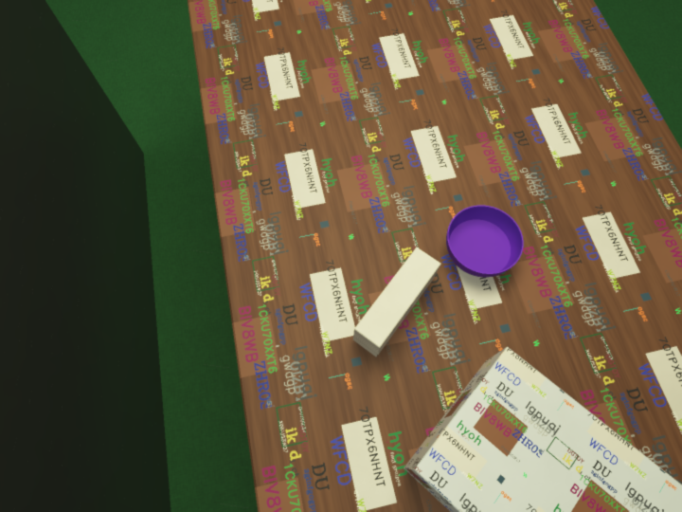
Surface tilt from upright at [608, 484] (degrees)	90
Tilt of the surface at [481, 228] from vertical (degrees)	90
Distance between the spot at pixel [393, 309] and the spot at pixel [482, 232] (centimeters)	15.1
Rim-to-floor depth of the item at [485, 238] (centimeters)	2.2
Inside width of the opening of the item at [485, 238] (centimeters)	7.7
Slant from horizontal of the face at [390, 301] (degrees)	0
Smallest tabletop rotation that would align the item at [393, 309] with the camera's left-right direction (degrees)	53
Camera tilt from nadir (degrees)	23
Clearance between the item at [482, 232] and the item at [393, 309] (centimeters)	2.3
